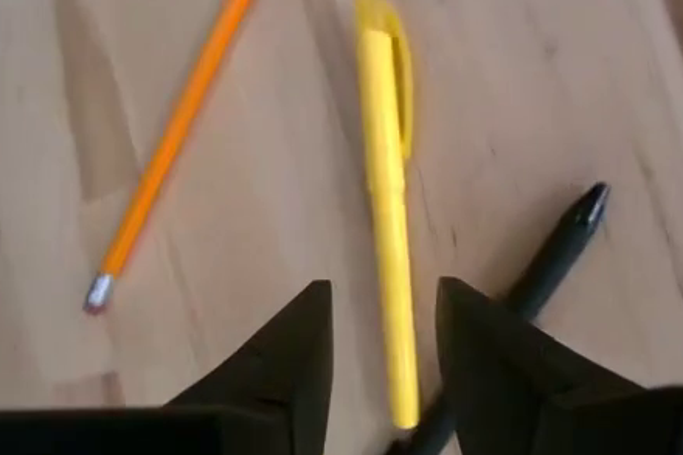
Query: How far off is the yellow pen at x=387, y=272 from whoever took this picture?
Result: around 15.8 cm
